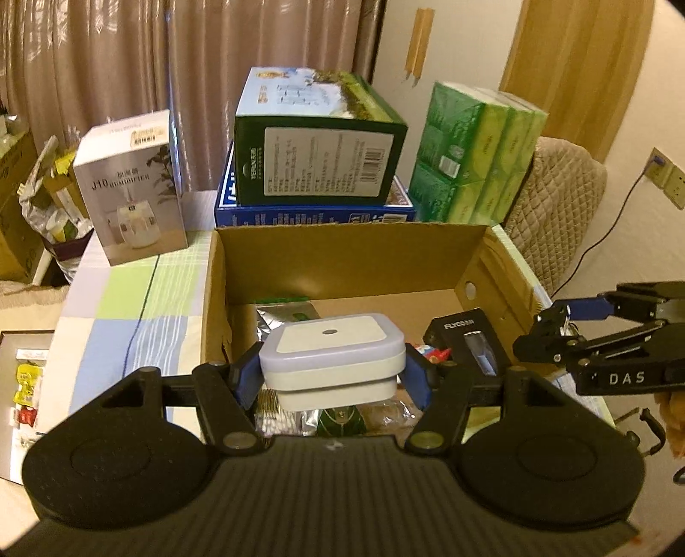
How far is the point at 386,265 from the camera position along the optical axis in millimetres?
389

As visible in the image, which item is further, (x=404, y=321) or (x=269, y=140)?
(x=404, y=321)

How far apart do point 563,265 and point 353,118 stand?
884 millimetres

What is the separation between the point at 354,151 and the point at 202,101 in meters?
1.119

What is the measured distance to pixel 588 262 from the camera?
2.540ft

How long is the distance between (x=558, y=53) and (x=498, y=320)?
1.939 feet

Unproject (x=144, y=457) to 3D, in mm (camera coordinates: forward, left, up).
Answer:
(47, 38, -37)

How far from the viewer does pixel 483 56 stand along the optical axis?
513 millimetres

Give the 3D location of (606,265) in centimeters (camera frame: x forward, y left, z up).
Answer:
(70.6, -82.5, 2.1)

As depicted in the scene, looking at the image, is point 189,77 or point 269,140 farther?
point 189,77

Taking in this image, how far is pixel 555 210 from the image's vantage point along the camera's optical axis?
27.08 inches

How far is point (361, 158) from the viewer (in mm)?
368

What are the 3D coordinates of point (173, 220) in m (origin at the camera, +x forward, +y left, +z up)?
(0.404, 0.226, 0.073)

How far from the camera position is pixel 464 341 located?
350 millimetres

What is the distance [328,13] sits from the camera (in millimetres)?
934

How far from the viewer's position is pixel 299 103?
34.3cm

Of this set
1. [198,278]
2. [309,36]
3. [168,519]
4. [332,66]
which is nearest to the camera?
[168,519]

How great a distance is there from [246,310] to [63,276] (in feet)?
3.032

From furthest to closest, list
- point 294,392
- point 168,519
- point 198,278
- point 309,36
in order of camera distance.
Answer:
point 309,36 > point 198,278 > point 294,392 > point 168,519

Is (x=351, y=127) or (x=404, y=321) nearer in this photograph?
(x=351, y=127)

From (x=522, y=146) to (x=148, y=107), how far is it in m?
1.359

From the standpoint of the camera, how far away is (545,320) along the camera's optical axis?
207 mm

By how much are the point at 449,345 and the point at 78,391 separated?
1.469ft
